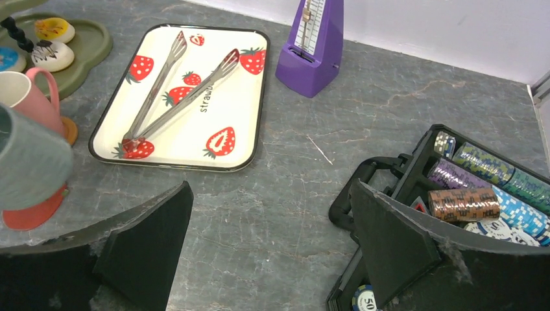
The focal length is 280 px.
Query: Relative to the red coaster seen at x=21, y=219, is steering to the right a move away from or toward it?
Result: away from
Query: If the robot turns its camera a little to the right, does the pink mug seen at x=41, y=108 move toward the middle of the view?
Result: no
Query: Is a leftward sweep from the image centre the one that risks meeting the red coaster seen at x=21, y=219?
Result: yes
